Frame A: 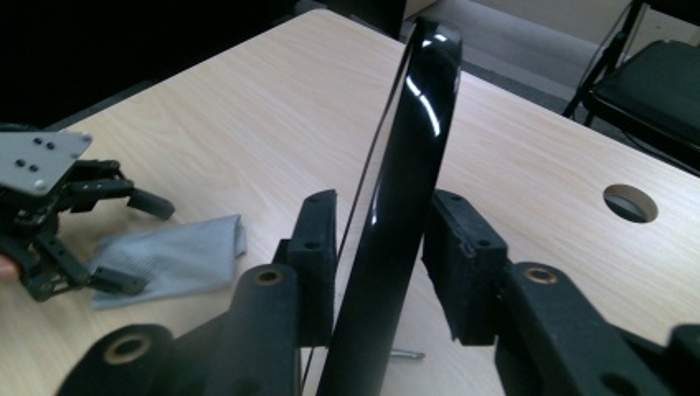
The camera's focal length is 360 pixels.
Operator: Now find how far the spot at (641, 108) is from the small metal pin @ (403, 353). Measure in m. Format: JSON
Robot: {"value_m": 0.889}
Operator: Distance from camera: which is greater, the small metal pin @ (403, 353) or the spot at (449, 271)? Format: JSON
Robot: {"value": "small metal pin @ (403, 353)"}
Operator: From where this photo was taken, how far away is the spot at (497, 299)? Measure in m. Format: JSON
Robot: {"value_m": 0.076}
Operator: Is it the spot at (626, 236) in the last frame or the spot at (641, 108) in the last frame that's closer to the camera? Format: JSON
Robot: {"value": "spot at (626, 236) in the last frame"}
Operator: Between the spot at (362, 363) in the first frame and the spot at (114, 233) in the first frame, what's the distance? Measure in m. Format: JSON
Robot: {"value_m": 0.356}
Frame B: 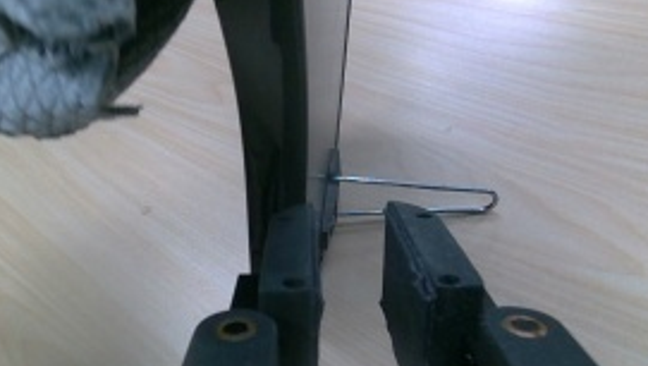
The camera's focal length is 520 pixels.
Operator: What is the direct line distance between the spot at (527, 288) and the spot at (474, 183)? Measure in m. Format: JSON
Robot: {"value_m": 0.061}
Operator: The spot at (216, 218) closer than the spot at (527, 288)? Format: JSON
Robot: {"value": false}
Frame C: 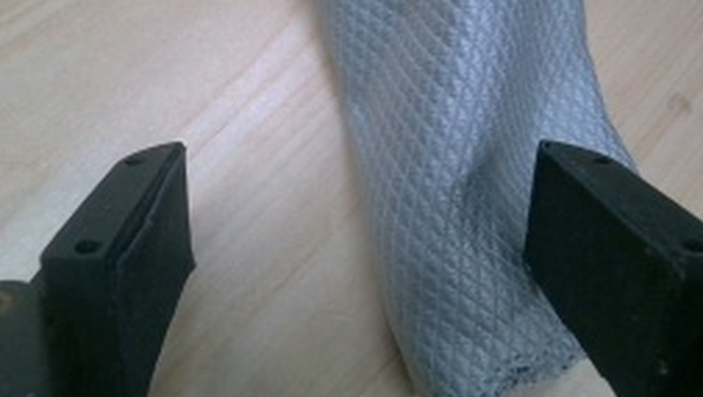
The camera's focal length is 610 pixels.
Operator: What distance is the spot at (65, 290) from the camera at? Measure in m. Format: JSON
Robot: {"value_m": 0.064}
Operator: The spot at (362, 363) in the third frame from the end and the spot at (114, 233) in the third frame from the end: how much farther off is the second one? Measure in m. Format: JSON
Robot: {"value_m": 0.268}
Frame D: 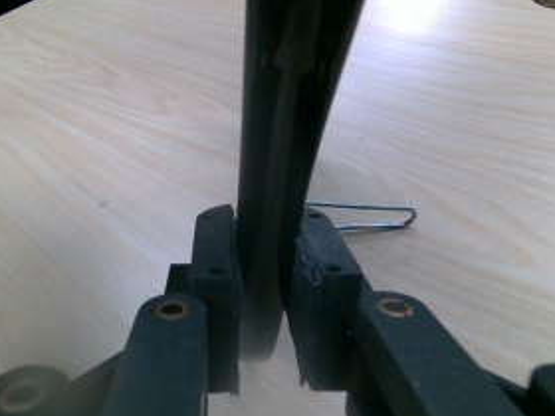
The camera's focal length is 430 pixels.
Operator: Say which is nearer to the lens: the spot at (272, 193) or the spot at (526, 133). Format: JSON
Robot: {"value": "spot at (272, 193)"}
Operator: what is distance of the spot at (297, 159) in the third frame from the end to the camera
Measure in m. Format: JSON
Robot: {"value_m": 0.097}
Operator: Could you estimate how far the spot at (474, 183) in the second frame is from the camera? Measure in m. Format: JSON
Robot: {"value_m": 0.246}
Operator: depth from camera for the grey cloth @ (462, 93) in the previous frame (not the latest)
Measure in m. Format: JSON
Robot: {"value_m": 0.116}
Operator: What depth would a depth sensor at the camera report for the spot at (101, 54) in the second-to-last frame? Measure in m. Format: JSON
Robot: {"value_m": 0.127}
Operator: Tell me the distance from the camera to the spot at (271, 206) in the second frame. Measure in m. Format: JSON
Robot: {"value_m": 0.102}
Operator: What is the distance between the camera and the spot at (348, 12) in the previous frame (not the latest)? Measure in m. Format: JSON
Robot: {"value_m": 0.129}
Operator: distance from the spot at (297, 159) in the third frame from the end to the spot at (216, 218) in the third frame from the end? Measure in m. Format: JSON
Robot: {"value_m": 0.166}
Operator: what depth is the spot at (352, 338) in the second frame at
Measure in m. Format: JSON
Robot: {"value_m": 0.195}
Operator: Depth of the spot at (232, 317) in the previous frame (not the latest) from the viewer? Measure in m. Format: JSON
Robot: {"value_m": 0.120}
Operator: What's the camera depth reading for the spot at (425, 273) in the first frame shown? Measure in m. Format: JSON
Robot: {"value_m": 0.319}
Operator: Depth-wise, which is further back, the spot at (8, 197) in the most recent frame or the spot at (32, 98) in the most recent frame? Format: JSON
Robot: {"value": "spot at (32, 98) in the most recent frame"}
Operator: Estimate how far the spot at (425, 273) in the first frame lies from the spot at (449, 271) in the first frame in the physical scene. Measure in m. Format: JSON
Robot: {"value_m": 0.240}
